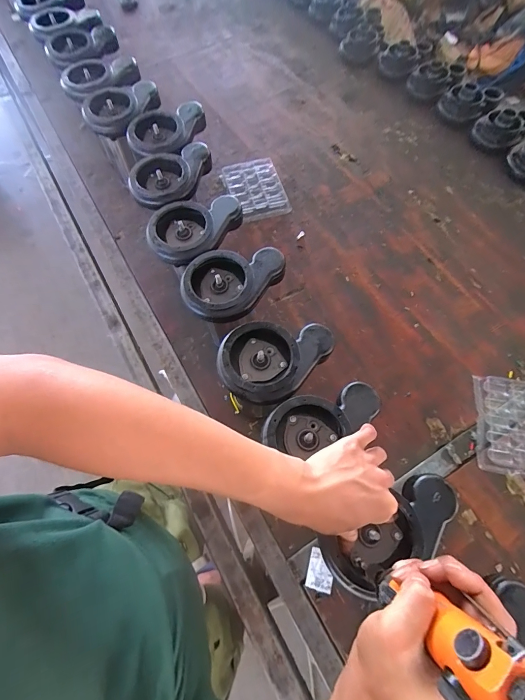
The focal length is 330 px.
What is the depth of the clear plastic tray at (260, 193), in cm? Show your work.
Opposite edges: (242, 162), (267, 217)
True size ≈ 15.0 cm
Size in pixels = √((267 − 242)² + (217 − 162)²) = 60 px
Distance from the camera = focal length × true size ÷ size in pixels = 330 × 15.0 ÷ 60 = 82.5 cm
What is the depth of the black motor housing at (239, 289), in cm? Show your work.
Opposite edges: (180, 279), (282, 279)
True size ≈ 16.3 cm
Size in pixels = 282 − 180 = 102 px
Distance from the camera = focal length × true size ÷ size in pixels = 330 × 16.3 ÷ 102 = 52.7 cm
